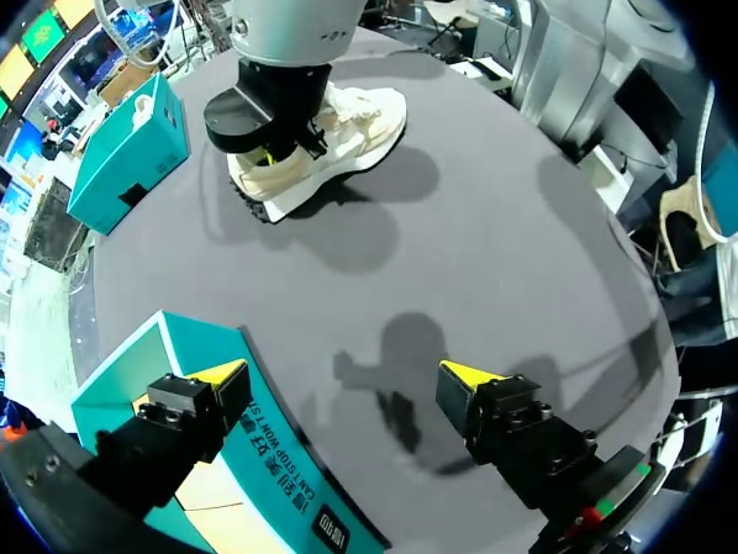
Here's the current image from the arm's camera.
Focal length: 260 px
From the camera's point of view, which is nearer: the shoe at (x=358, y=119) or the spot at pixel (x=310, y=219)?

The shoe at (x=358, y=119) is nearer the lens.

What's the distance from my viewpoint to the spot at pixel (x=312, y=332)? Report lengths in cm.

That's 29.8 centimetres.

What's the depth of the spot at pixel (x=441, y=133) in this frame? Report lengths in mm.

About 371 millimetres from the camera.

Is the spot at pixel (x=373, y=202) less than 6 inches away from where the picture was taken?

no

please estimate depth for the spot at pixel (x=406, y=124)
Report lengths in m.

It's 0.382 metres away.

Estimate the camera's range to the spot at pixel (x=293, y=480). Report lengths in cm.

That's 18.9 centimetres.

